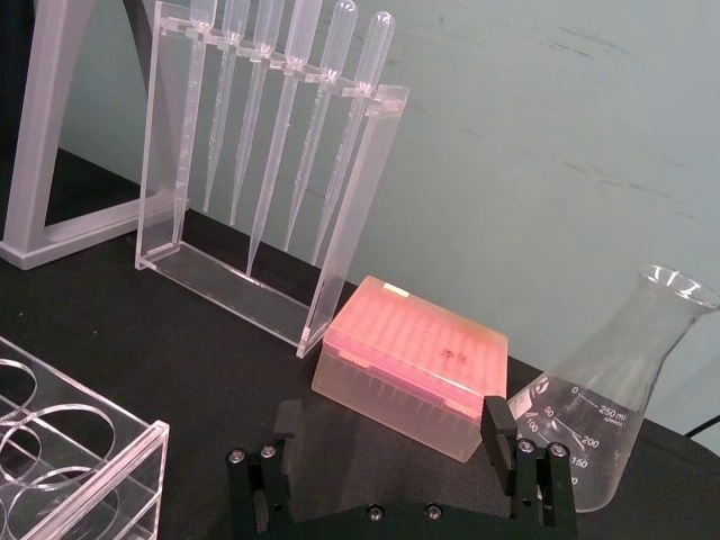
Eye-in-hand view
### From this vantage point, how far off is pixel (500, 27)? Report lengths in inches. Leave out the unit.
21.3

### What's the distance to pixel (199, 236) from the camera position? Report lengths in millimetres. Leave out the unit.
414

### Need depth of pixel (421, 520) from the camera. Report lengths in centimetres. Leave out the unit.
10.2

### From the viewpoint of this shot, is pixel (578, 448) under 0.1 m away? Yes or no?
No

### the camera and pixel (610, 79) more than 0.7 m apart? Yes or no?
No

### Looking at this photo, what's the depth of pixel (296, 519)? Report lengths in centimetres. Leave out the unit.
21.9

